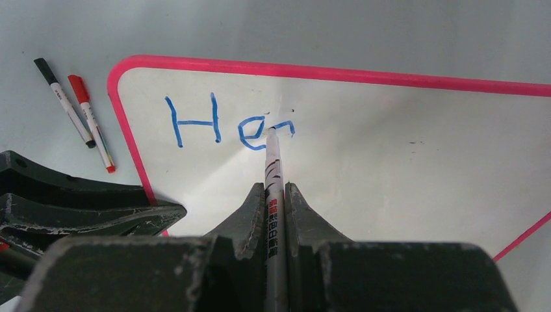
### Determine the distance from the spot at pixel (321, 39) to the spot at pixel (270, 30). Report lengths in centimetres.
About 7.4 cm apart.

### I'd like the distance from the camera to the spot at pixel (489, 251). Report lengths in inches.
I'd estimate 11.0 in.

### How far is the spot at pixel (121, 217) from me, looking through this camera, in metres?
It's 0.202 m away.

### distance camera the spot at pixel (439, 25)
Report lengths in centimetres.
Its depth is about 40.6 cm.

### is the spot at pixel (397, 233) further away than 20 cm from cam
Yes

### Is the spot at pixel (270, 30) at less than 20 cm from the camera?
No

